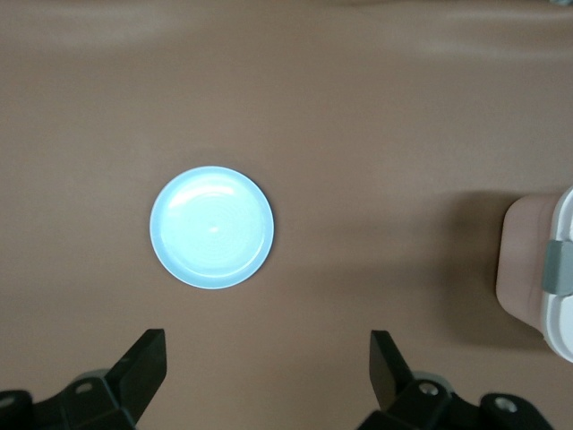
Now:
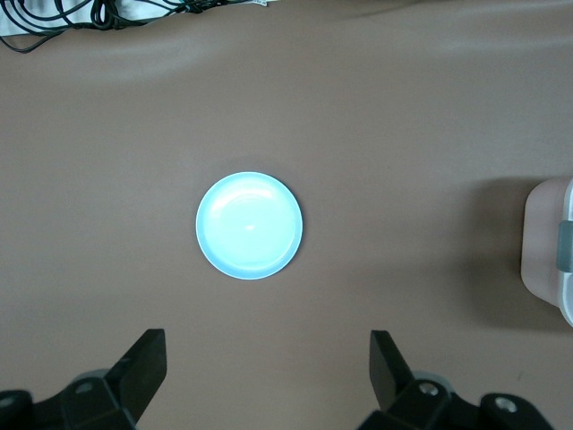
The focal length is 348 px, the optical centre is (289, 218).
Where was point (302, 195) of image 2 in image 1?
[274, 197]
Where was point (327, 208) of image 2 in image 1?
[301, 212]
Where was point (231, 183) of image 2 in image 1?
[194, 178]
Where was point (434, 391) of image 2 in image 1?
on the gripper
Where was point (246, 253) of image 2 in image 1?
[208, 259]
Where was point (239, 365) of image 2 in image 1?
[193, 384]
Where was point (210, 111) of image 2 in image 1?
[174, 94]
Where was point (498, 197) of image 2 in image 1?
[477, 210]
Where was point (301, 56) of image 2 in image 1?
[281, 42]
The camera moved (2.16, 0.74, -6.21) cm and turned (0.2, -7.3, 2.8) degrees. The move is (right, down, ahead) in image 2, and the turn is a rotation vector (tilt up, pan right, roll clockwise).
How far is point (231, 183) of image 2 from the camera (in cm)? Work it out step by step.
In image 1: (194, 178)
Lens distortion: small
Without the rotation = (194, 178) rotated by (-0.2, 7.3, -2.8) degrees = (239, 184)
Disparity in x = 239 - 231 = 8 px, too small to triangulate
Depth ≈ 60.4 cm
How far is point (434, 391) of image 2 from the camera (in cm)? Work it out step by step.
In image 1: it moves with the camera, so can't triangulate
Depth ≈ 10.3 cm
